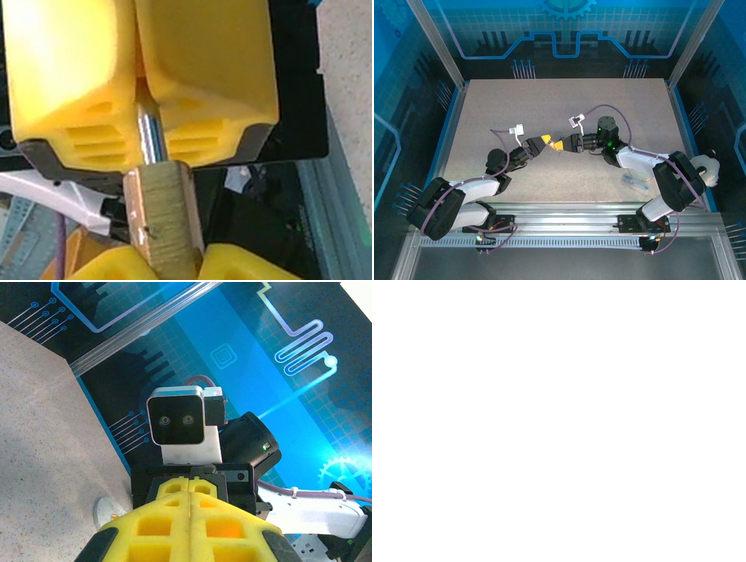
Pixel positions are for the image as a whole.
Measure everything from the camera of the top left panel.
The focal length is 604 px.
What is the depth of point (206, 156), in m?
0.13
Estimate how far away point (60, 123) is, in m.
0.10
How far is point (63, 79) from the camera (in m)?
0.10
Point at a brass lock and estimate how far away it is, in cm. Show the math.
Position in the image: (162, 219)
Edges: (128, 223), (197, 210)
Size in the image = sqrt((197 - 128)^2 + (223 - 210)^2) = 70 px
Real size ≈ 1.1 cm
Depth = focal length * real size / size in the image = 604 * 1.1 / 70 = 9.5 cm
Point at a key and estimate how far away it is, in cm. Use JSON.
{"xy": [146, 131], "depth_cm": 9.3}
